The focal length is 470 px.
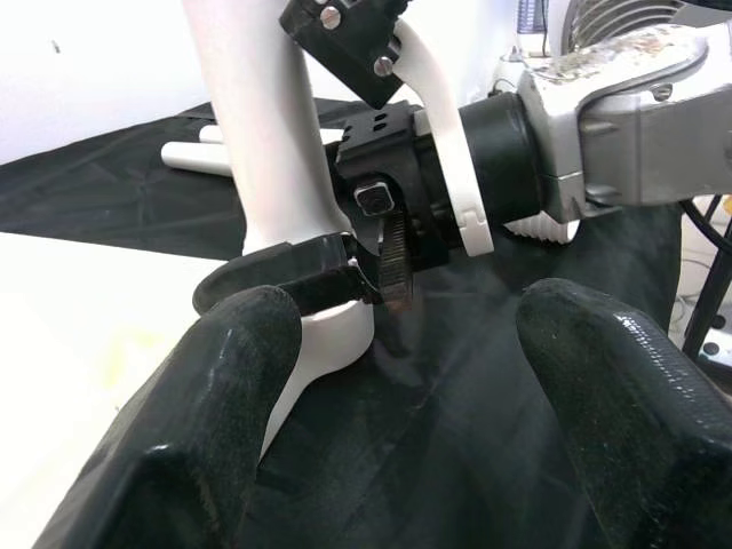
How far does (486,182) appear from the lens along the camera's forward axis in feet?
0.514

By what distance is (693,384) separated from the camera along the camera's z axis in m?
0.059

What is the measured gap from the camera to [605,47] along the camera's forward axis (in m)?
0.151

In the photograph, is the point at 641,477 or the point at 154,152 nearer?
the point at 641,477

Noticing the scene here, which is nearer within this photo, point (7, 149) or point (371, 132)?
point (371, 132)

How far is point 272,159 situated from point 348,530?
133mm

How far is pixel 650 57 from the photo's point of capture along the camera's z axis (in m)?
0.138

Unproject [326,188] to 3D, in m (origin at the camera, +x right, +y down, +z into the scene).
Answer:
(-0.017, -0.033, 0.180)

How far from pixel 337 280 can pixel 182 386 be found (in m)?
0.089

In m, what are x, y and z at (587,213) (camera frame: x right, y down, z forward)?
(0.074, -0.020, 0.157)

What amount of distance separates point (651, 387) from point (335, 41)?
0.377ft

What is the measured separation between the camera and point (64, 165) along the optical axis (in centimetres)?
46.0

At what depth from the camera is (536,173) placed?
0.509 ft

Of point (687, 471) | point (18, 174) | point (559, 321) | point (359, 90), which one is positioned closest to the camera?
point (687, 471)

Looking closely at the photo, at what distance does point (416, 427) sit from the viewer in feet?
0.627

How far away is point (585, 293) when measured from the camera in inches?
3.21

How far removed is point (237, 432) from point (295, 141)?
0.123 metres

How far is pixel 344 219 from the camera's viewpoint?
19.0cm

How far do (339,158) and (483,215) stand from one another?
0.055m

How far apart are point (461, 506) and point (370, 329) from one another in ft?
0.275

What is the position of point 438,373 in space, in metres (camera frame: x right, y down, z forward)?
(0.031, 0.046, 0.211)

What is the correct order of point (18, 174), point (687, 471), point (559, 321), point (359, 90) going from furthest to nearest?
point (18, 174) → point (359, 90) → point (559, 321) → point (687, 471)

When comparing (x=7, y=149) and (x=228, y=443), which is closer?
(x=228, y=443)
